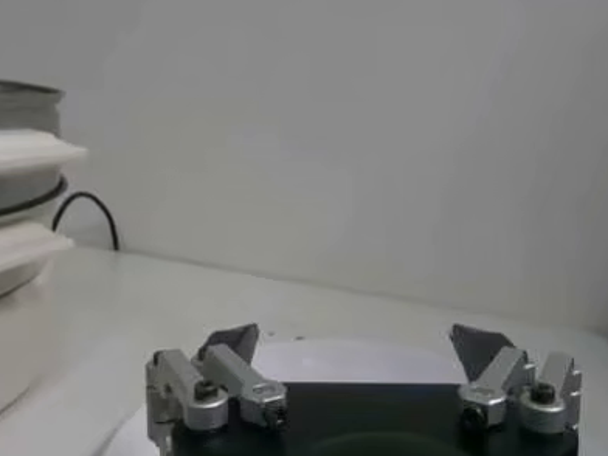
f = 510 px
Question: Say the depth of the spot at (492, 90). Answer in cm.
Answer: 55.0 centimeters.

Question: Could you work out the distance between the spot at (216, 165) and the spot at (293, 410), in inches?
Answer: Somewhere around 20.8 inches.

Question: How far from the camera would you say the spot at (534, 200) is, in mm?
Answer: 569 millimeters.

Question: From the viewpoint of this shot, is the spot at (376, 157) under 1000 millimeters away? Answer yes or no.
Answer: yes

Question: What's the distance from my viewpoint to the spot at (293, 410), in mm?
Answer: Close to 155 millimeters.

